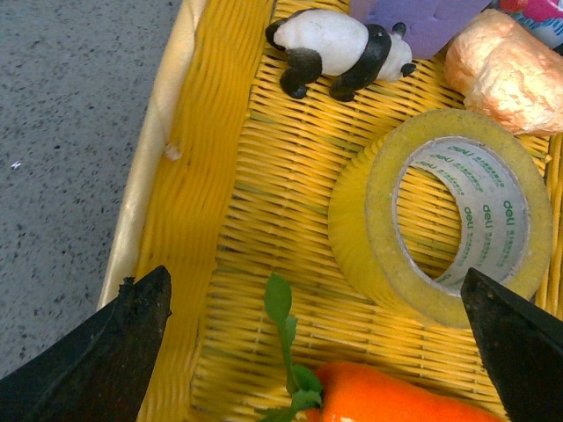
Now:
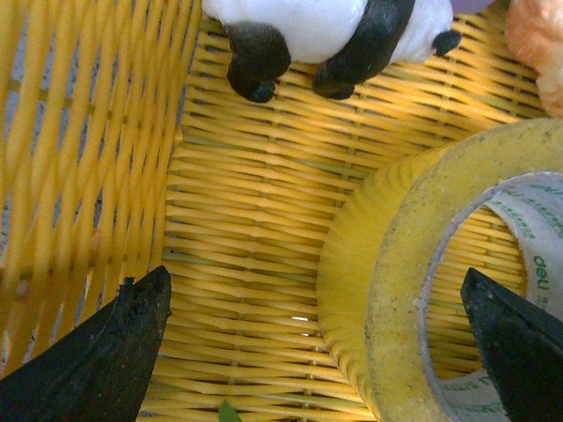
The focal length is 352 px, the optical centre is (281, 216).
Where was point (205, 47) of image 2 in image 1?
[265, 64]
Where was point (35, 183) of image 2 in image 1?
[197, 113]
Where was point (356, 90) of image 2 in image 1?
[355, 98]
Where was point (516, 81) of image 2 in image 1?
[453, 102]
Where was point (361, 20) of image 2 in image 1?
[363, 52]
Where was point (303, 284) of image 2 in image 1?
[320, 214]
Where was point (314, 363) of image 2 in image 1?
[325, 265]
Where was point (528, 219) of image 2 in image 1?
[459, 181]
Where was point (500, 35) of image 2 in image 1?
[442, 74]
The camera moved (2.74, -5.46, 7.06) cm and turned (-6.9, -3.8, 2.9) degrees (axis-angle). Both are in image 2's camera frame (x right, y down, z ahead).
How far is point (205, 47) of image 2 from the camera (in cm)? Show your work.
Same point in image 1: (265, 64)
Lens distortion: small
With the camera's turn undone = (265, 64) rotated by (6.9, 3.8, -2.9) degrees = (279, 11)
Parallax in x = 279 - 205 = 74 px
Pixels from centre = 279 - 281 = -2 px
Depth = (focal length × move right - pixels from centre × move ahead) / parallax = (352 × 2.74 - (-2) × 7.06) / 74 = (964.48 - (-14.12)) / 74 = 978.6 / 74 = 13.2 cm
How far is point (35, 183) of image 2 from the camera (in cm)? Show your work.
Same point in image 1: (197, 113)
Lens distortion: small
With the camera's turn undone = (197, 113) rotated by (6.9, 3.8, -2.9) degrees = (212, 71)
Parallax in x = 212 - 35 = 177 px
Pixels from centre = 212 - 281 = -69 px
Depth = (focal length × move right - pixels from centre × move ahead) / parallax = (352 × 2.74 - (-69) × 7.06) / 177 = (964.48 - (-487.14)) / 177 = 1451.62 / 177 = 8.2 cm
